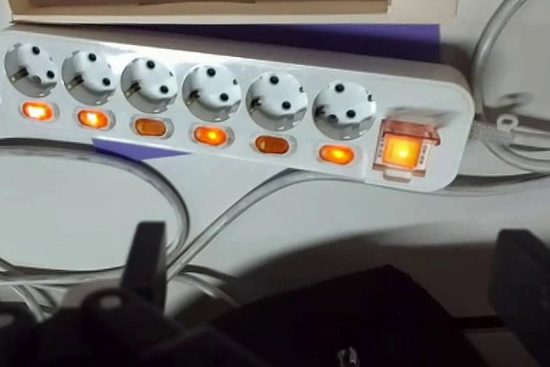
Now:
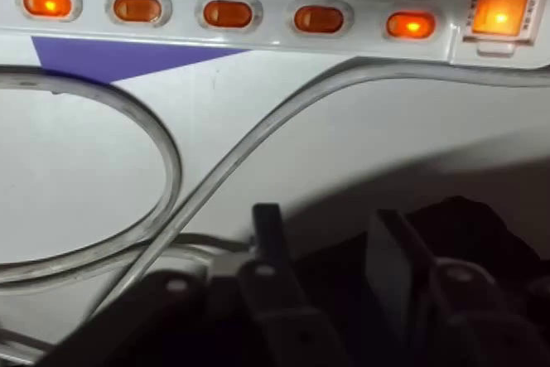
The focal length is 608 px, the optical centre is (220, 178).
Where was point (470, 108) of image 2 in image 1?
[399, 202]
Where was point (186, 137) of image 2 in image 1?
[193, 202]
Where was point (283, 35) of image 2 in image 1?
[248, 152]
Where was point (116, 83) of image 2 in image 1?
[145, 160]
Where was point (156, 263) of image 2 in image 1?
[169, 284]
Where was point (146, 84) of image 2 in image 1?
[165, 163]
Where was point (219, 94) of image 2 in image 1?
[215, 175]
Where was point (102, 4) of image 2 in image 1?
[127, 122]
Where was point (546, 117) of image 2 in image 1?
[459, 214]
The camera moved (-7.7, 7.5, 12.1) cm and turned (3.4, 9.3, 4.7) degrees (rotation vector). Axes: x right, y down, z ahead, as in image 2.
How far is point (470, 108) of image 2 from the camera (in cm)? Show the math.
Same point in image 1: (399, 202)
Lens distortion: small
Without the rotation = (399, 202) rotated by (-3.4, -9.3, -4.7) degrees = (299, 227)
Parallax in x = 299 - 470 = -171 px
Pixels from centre = 299 - 220 = 79 px
Depth = (focal length · move right - pixels from centre · move ahead) / parallax = (608 · (-7.7) - 79 · 12.1) / (-171) = (-4681.6 - 955.9) / (-171) = -5637.5 / (-171) = 33.0 cm
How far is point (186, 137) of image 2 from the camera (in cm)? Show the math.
Same point in image 1: (193, 202)
Lens distortion: small
Without the rotation = (193, 202) rotated by (-3.4, -9.3, -4.7) degrees = (96, 245)
Parallax in y = 245 - 137 = 108 px
Pixels from centre = 245 - 178 = 67 px
Depth = (focal length · move down - pixels from centre · move ahead) / parallax = (608 · 7.5 - 67 · 12.1) / 108 = (4560 - 810.7) / 108 = 3749.3 / 108 = 34.7 cm
